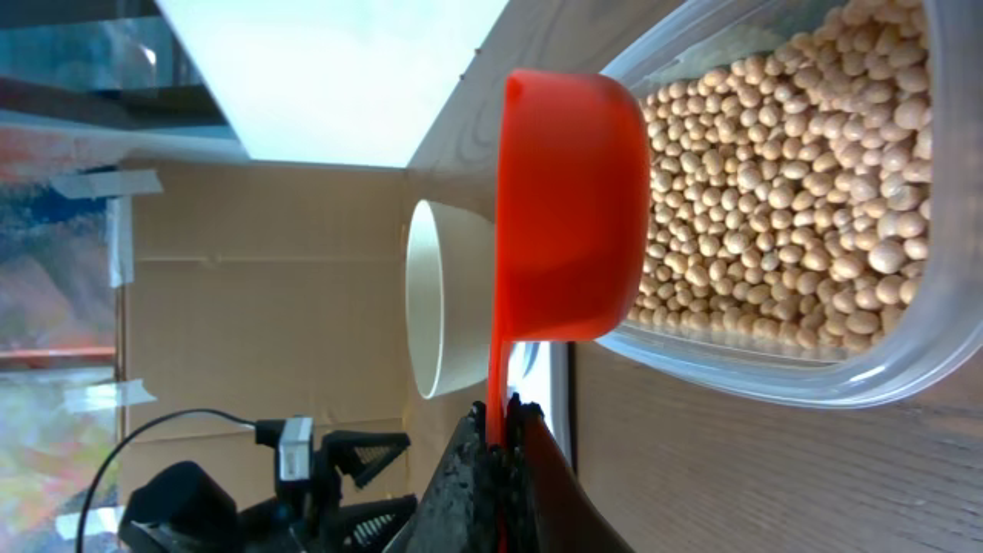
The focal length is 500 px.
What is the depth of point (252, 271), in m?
1.112
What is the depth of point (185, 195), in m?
1.083
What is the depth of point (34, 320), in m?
1.015
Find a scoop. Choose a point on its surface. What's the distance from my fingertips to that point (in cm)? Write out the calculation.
Where the fingertips would meet: at (485, 457), depth ≈ 9.5 cm
Scoop: at (572, 209), depth ≈ 9.2 cm
Forward = object depth - fingertip depth = 9.2 - 9.5 = -0.3 cm
Right of the fingertips ≈ 1.6 cm
Down from the fingertips ≈ -4.7 cm
Distance = √(forward² + right² + down²) = √((-0.3)² + 1.6² + (-4.7)²) = 5.0 cm
